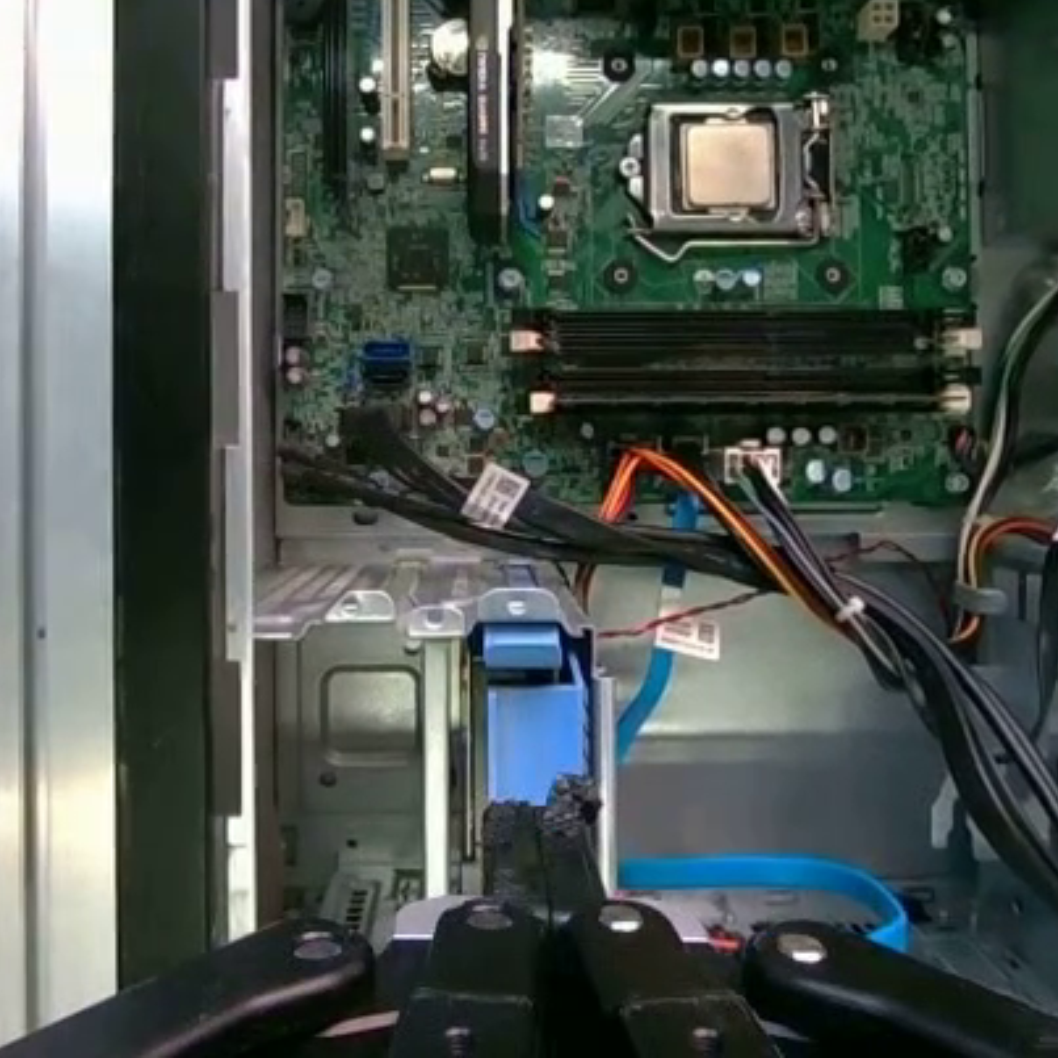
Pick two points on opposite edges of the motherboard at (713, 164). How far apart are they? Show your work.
True size ≈ 24.2 cm
Edge pixels: (284, 164), (970, 164)
Apparent size = 970 − 284 = 686 px
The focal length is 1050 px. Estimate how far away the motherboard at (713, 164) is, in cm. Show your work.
Distance = focal length × true size ÷ apparent size = 1050 × 24.2 ÷ 686 = 37.0 cm
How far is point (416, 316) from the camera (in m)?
0.364
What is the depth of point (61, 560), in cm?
38.4
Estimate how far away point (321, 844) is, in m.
0.375
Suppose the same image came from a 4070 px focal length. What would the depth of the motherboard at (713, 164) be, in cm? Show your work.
Distance = focal length × true size ÷ apparent size = 4070 × 24.2 ÷ 686 = 143.6 cm
